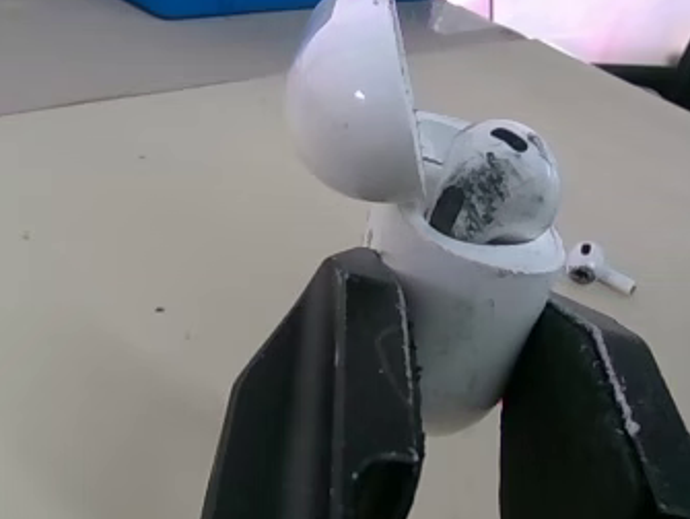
which farther point (392, 466) or point (114, 322)	Point (114, 322)
point (585, 435) vs point (658, 307) nearer	Point (585, 435)
point (365, 396) observed depth	65 mm
est. distance point (520, 268) to point (585, 435)	16 mm
sensor-to-point (520, 268) distance	77 mm
spatial distance point (658, 307) to point (462, 338)	265 mm
point (365, 396) / point (392, 466) distance	6 mm
